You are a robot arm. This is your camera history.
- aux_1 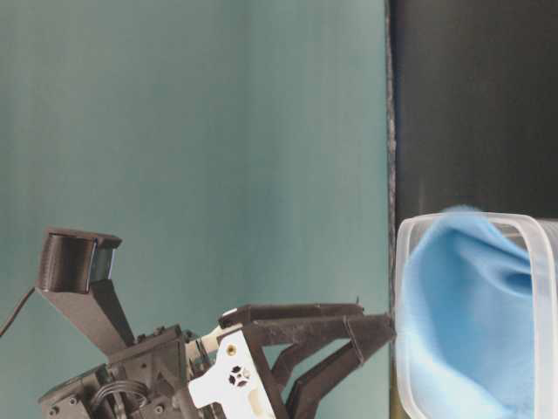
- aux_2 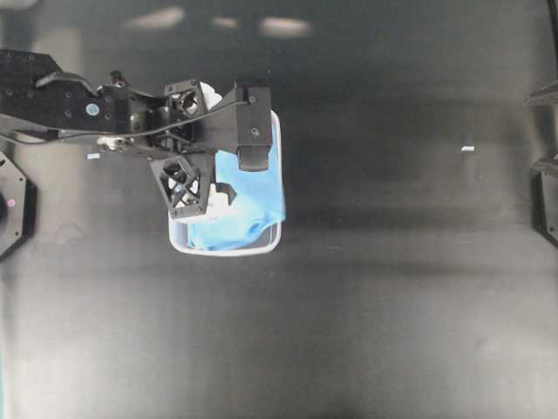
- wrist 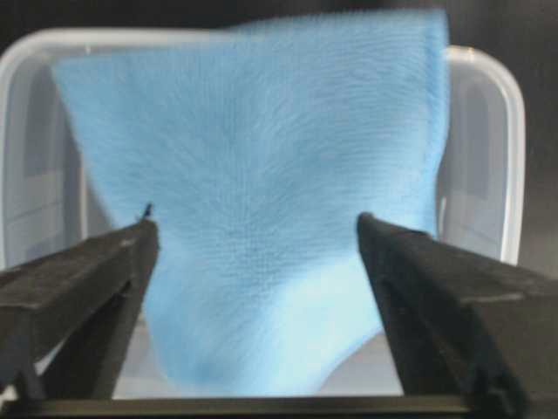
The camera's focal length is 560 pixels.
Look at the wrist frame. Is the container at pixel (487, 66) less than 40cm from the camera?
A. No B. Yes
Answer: B. Yes
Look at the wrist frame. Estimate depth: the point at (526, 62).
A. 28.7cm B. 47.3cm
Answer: A. 28.7cm
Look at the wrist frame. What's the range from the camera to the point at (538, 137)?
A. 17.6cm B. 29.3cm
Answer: B. 29.3cm
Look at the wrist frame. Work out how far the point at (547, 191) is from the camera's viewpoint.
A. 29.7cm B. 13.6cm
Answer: A. 29.7cm
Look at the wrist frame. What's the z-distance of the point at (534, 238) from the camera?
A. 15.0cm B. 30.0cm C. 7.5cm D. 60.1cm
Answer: B. 30.0cm
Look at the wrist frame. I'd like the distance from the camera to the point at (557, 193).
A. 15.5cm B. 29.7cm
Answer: B. 29.7cm
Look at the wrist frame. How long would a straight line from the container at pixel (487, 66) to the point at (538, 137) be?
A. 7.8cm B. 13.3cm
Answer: A. 7.8cm
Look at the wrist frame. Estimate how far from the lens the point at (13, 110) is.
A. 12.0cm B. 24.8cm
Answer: B. 24.8cm
